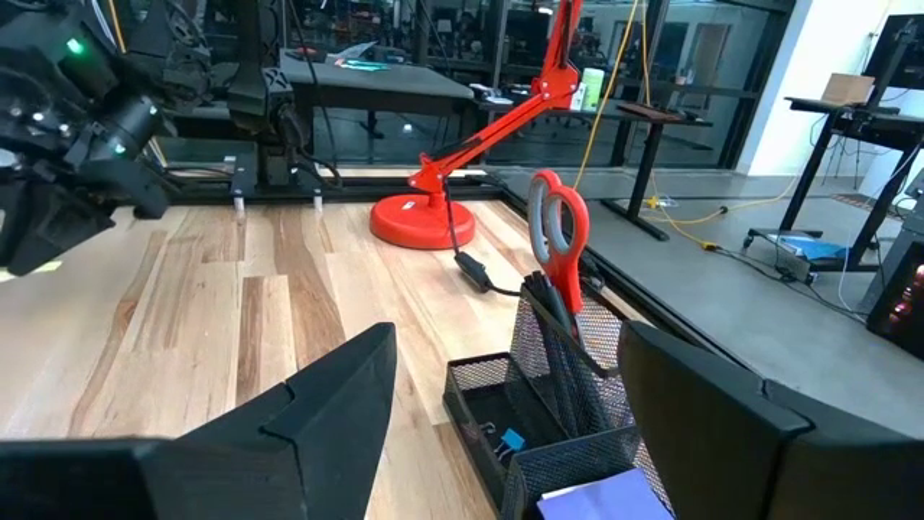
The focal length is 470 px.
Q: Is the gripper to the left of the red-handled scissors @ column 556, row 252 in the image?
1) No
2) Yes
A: 2)
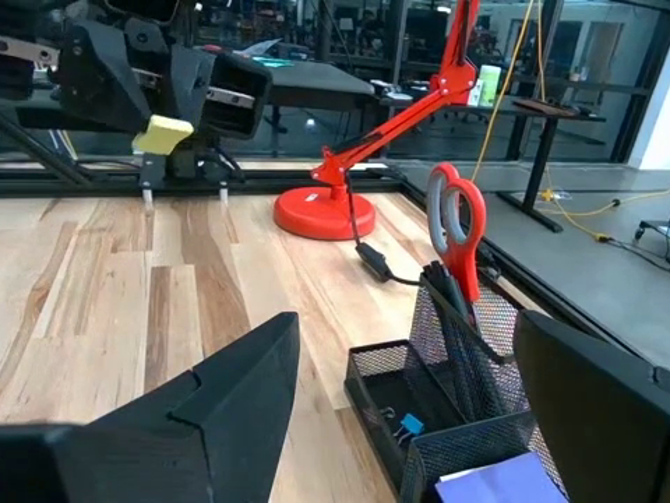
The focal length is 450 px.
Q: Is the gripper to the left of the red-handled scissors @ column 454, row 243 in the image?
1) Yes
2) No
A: 1)
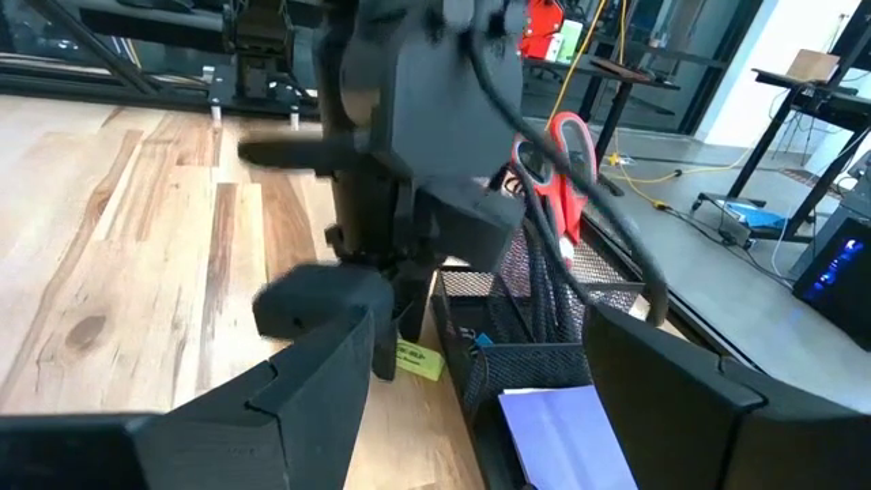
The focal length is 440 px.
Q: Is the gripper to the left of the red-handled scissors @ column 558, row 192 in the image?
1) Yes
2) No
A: 1)
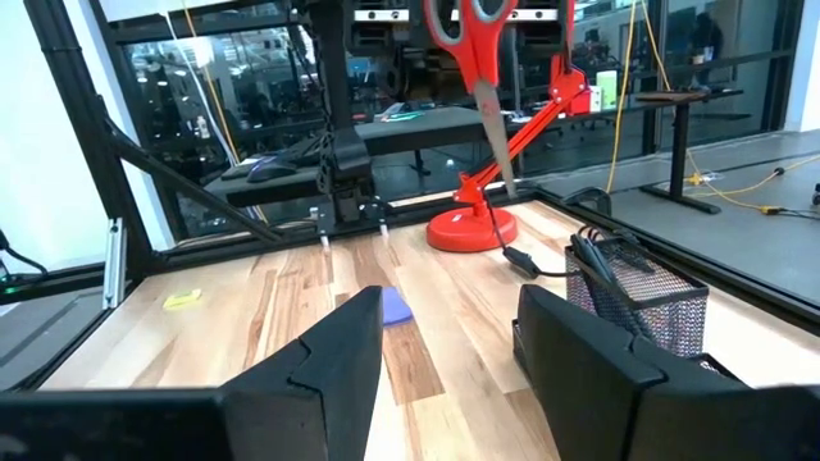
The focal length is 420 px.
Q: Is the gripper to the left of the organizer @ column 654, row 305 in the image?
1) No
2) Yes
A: 2)
